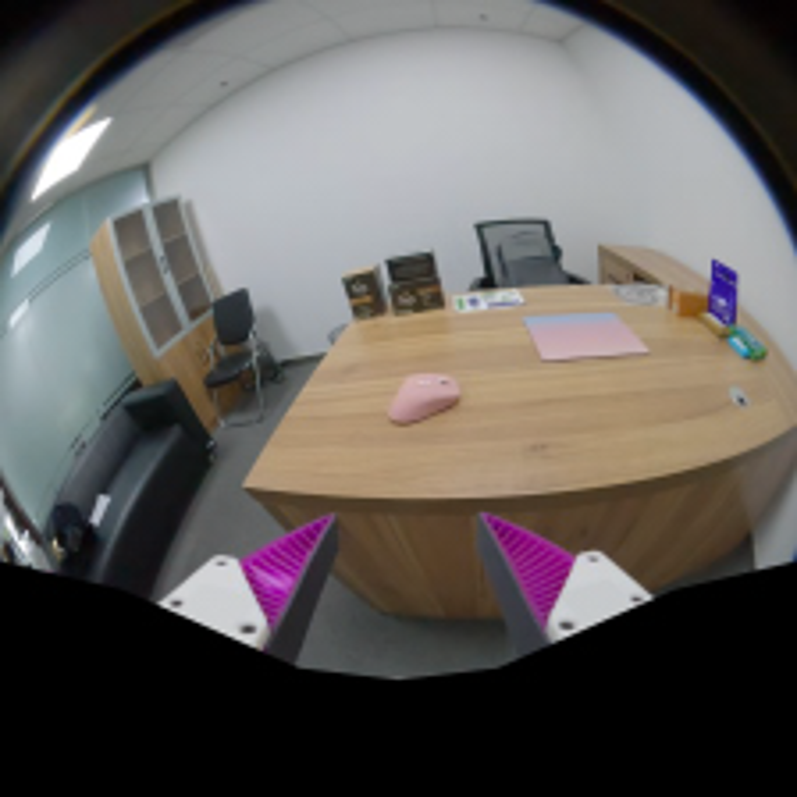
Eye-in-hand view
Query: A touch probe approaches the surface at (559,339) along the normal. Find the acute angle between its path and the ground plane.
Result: 89°
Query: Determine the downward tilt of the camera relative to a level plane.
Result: 35°
